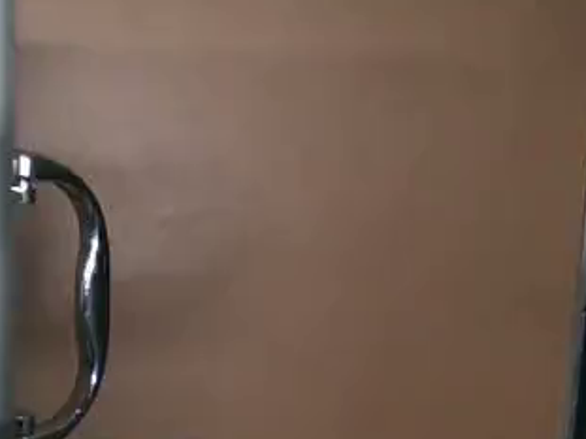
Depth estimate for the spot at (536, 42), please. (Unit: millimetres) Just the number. 566
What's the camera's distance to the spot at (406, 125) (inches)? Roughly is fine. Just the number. 21
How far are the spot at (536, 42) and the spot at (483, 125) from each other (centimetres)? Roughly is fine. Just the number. 7
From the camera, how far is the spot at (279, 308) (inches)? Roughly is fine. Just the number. 20
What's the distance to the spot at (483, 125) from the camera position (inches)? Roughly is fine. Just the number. 22
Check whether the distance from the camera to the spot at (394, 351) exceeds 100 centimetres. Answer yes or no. No
